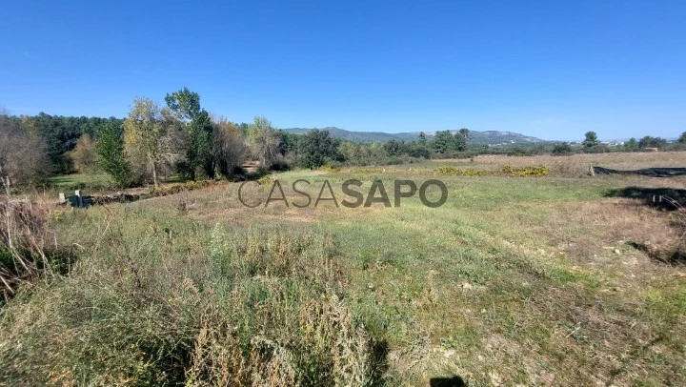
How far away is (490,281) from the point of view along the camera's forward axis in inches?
199

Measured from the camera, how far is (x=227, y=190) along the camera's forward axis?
58.8 ft

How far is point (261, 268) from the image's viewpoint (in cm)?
529

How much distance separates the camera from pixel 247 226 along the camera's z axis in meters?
8.98

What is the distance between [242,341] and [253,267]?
2.80m

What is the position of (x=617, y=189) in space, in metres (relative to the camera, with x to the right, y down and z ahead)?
(12.10, -0.19, 12.78)

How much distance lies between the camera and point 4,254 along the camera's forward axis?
4.21 m

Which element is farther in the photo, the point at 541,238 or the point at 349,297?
the point at 541,238

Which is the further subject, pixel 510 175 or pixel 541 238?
pixel 510 175

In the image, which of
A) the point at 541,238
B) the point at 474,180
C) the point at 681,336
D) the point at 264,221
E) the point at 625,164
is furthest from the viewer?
the point at 625,164

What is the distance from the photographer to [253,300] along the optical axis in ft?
12.3

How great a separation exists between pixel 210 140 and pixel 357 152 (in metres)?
28.1

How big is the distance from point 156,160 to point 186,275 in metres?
26.5

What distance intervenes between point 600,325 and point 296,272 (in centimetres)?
433

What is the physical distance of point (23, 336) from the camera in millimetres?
2191

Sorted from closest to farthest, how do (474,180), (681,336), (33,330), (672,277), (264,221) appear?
(33,330) < (681,336) < (672,277) < (264,221) < (474,180)

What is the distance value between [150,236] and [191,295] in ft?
14.0

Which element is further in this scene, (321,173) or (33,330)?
(321,173)

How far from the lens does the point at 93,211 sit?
9.31 m

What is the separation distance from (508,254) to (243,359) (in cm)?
591

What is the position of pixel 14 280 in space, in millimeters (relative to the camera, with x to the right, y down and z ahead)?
(-4110, 1092, 3637)

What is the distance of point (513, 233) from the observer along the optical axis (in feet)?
26.1

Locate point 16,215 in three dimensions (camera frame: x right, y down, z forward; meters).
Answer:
(-6.00, 0.41, 5.34)
